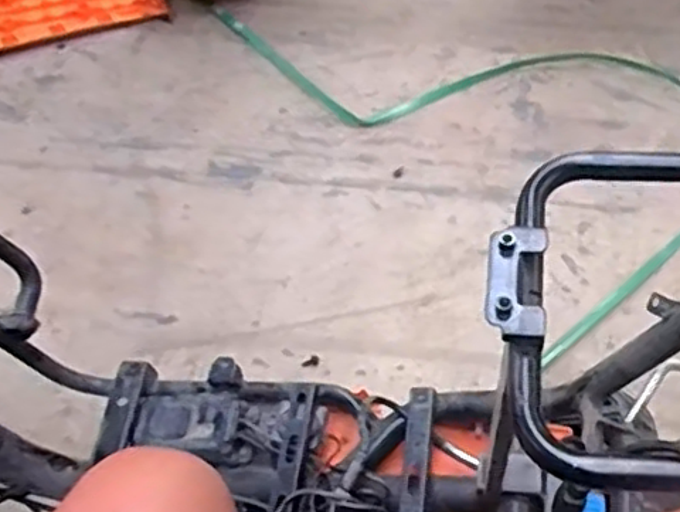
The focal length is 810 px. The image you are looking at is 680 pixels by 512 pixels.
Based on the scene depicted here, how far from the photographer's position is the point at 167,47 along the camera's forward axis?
150.8cm

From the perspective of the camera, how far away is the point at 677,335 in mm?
639

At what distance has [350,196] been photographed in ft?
4.322

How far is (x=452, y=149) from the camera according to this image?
1323 mm

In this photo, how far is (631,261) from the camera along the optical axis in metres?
1.157

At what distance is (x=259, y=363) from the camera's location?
1.146 metres

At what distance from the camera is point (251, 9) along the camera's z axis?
1.548m

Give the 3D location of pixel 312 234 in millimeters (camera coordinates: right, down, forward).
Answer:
(-36, -30, 1267)

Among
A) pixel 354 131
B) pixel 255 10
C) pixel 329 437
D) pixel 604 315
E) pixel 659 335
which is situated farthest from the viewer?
pixel 255 10

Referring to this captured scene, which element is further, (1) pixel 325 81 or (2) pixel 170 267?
(1) pixel 325 81

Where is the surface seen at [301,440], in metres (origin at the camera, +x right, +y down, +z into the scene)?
(-0.035, 0.177, 0.787)

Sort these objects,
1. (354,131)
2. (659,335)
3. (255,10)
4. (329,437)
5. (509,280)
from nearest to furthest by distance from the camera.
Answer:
(509,280)
(659,335)
(329,437)
(354,131)
(255,10)

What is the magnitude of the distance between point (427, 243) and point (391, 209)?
0.337 feet

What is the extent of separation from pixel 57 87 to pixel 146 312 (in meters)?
0.483

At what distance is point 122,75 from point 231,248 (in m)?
0.400

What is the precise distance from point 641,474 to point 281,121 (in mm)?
1122

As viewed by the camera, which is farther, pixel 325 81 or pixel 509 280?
pixel 325 81

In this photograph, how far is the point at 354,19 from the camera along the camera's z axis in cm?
154.4

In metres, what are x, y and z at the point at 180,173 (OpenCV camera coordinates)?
(-0.242, -0.127, 1.372)

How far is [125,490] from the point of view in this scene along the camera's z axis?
0.548 meters

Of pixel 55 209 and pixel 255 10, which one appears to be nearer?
pixel 55 209

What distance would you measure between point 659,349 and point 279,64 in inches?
38.47

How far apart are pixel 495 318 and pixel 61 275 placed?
93.8cm
